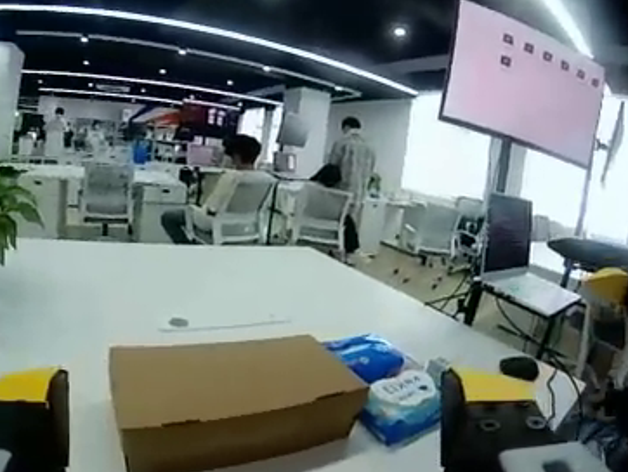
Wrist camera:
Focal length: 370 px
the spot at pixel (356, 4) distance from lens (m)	3.29
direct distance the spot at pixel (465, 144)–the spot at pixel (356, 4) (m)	2.72
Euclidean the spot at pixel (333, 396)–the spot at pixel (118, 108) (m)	6.28
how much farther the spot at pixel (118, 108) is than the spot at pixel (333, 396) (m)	4.84
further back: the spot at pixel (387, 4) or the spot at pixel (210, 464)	spot at pixel (387, 4)
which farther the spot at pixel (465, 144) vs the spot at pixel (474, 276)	spot at pixel (465, 144)
